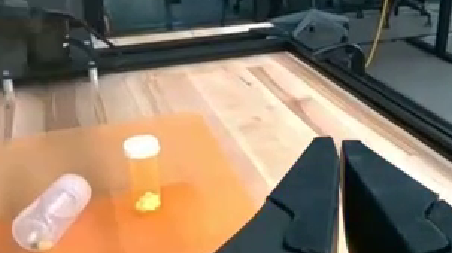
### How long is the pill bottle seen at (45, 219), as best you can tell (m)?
0.069 meters or so.

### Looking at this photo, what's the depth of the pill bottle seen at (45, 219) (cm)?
35.9 centimeters, roughly.

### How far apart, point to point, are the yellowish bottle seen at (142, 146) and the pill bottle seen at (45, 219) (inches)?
It's about 3.4 inches.

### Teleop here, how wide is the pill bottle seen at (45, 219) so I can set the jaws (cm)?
Somewhere near 3.1 centimeters.

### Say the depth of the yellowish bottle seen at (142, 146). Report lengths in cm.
The depth is 39.5 centimeters.

